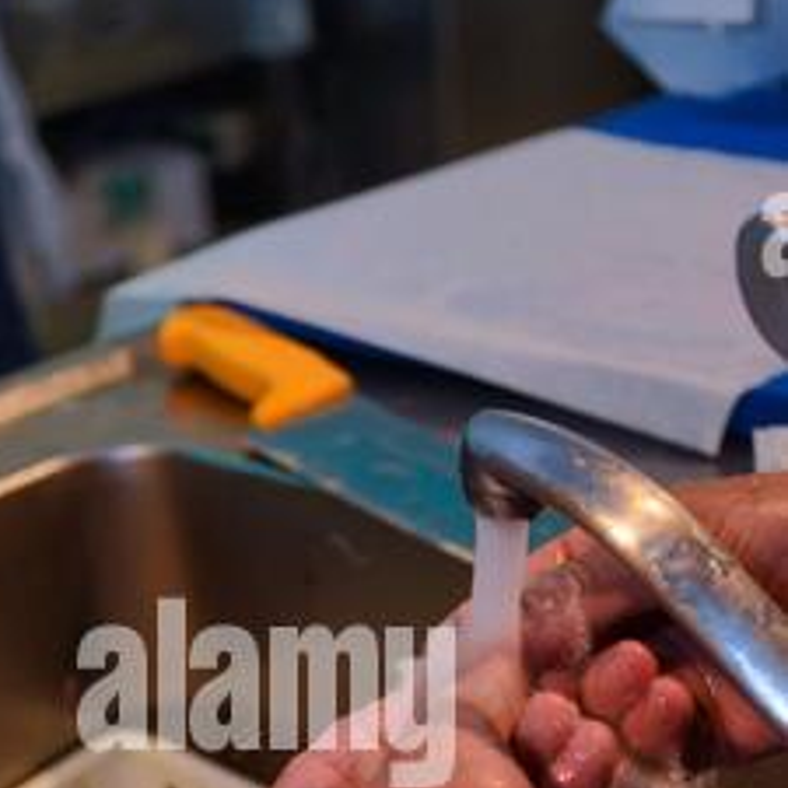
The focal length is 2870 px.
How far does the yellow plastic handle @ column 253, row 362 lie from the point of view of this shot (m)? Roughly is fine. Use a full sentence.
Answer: The yellow plastic handle @ column 253, row 362 is at a depth of 1.7 m.
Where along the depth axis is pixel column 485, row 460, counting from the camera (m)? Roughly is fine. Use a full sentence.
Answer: The picture puts pixel column 485, row 460 at a depth of 1.2 m.
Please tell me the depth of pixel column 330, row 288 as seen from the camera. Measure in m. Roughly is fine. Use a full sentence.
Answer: From the viewpoint of this photo, pixel column 330, row 288 is 1.7 m away.
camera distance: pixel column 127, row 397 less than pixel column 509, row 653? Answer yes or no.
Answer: No
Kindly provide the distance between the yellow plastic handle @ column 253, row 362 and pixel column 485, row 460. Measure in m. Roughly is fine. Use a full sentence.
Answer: The yellow plastic handle @ column 253, row 362 and pixel column 485, row 460 sit about 0.5 m from each other.
